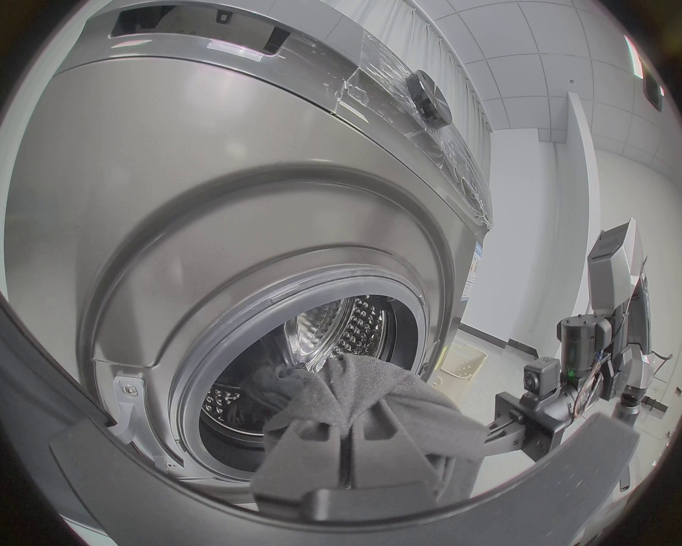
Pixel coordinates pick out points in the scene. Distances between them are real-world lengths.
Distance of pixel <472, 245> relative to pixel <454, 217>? 10.8 centimeters
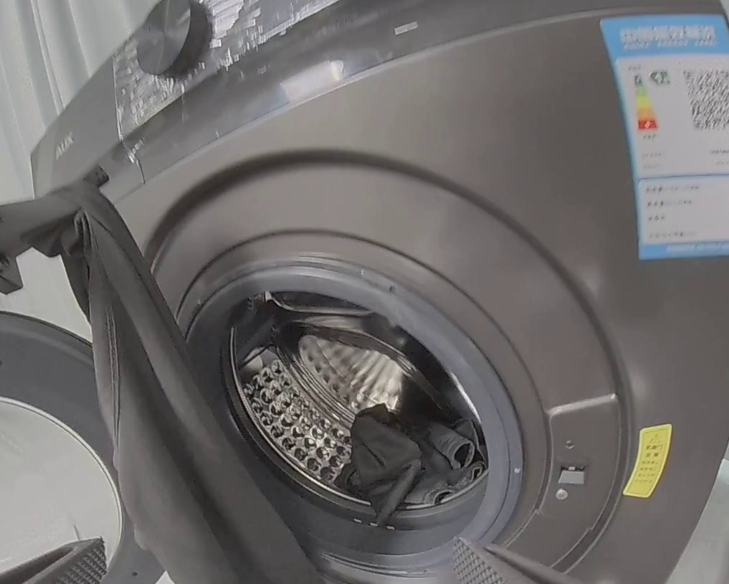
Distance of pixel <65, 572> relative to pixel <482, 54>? 24.9 centimeters
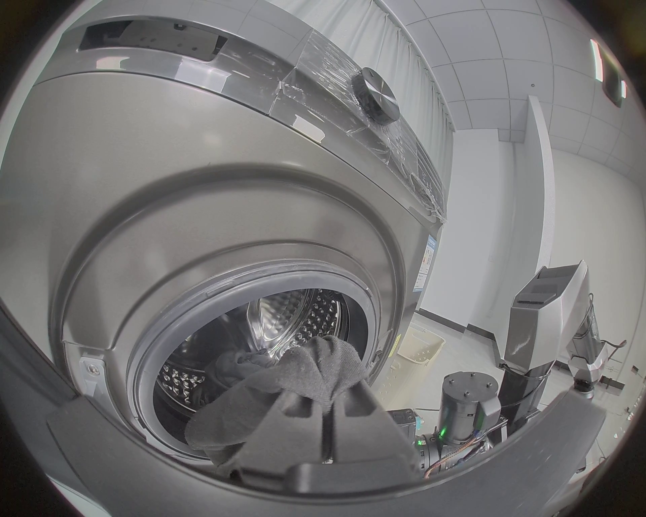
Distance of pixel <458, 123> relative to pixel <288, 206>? 336.8 centimeters
